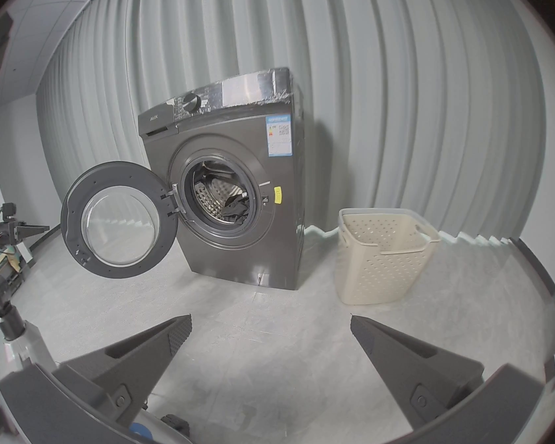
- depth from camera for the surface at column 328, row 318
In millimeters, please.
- 637 mm.
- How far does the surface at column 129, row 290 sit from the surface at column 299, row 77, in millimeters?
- 1548 mm.
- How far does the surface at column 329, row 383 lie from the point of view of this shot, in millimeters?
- 412 mm.
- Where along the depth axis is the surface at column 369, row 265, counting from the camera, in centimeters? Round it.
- 55 cm.
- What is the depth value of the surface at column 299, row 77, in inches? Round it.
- 29 in.
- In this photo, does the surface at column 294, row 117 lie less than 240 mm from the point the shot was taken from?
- Nope.
